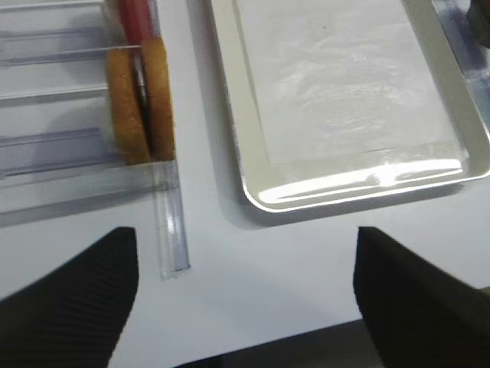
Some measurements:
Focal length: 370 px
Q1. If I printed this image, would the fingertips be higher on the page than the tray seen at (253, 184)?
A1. no

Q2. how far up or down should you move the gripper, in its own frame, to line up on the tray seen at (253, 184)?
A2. down by 0.072m

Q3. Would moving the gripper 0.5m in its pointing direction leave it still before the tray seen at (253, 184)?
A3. no

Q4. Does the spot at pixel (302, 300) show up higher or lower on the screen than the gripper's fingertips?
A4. lower

